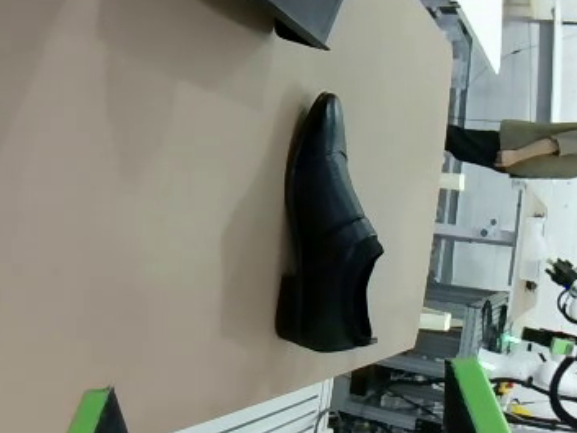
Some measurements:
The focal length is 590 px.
Of the spot at pixel <69, 402> and the spot at pixel <425, 419>, which sits deeper in the scene?
[A] the spot at pixel <425, 419> [B] the spot at pixel <69, 402>
[A] the spot at pixel <425, 419>

Of the spot at pixel <339, 71> and the spot at pixel <409, 226>, which sits deeper in the scene?
[A] the spot at pixel <339, 71> [B] the spot at pixel <409, 226>
[B] the spot at pixel <409, 226>

Of the spot at pixel <92, 237> and the spot at pixel <473, 298>, which sits deeper in the scene?
[A] the spot at pixel <473, 298> [B] the spot at pixel <92, 237>
[A] the spot at pixel <473, 298>

